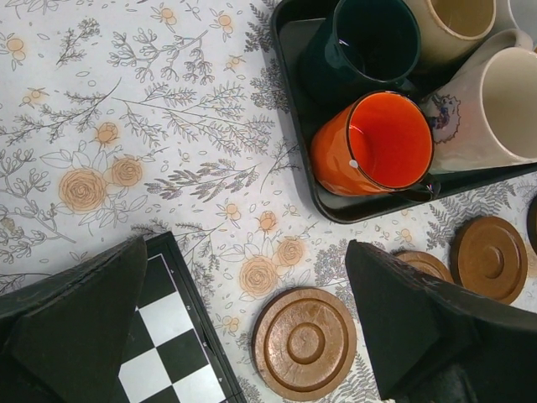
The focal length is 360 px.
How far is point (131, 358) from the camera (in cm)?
30.0
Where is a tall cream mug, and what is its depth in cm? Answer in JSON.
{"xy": [497, 111], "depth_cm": 32.6}
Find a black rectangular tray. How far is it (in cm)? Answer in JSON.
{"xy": [337, 209], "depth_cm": 38.4}
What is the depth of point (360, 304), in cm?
13.6
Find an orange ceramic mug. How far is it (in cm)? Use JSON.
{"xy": [372, 144], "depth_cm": 38.8}
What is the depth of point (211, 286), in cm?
34.4
